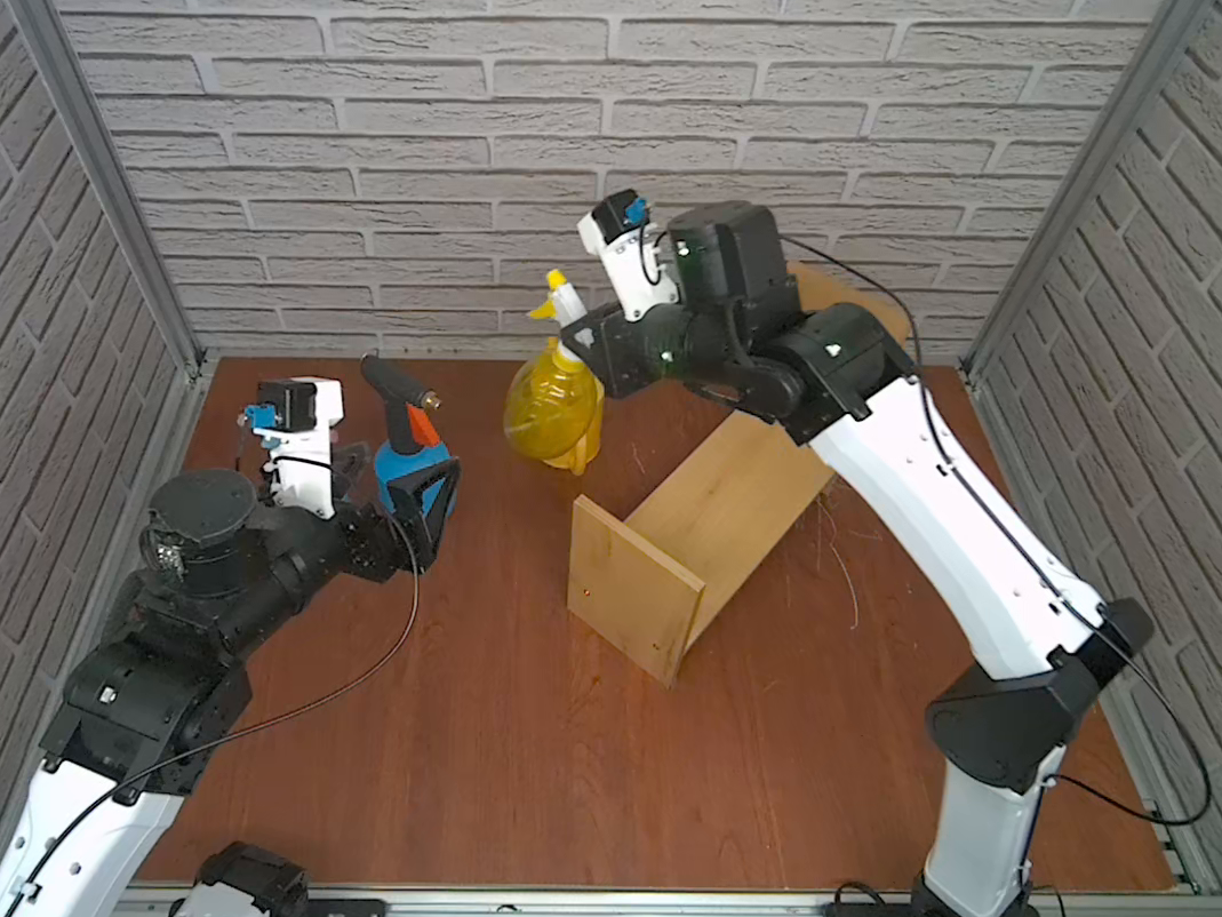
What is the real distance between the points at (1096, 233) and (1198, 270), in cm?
18.0
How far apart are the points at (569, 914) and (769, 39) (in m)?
0.925
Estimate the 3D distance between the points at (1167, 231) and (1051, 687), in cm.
71.2
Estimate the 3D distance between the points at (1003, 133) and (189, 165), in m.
0.991
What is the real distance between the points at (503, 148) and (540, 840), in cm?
77.6
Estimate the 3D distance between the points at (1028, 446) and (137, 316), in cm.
124.8
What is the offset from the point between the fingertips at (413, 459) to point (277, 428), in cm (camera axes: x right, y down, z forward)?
-6.8, -2.2, -11.8
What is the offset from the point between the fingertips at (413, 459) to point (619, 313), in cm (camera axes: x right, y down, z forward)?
15.8, -11.0, -1.8
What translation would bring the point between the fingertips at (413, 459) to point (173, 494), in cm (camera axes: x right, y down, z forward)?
-10.6, 1.5, -18.1
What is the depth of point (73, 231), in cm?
96.7
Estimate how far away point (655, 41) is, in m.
0.906
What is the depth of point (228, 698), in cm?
46.7
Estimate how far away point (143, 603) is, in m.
0.466
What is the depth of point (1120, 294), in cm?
97.4
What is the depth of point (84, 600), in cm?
100.9
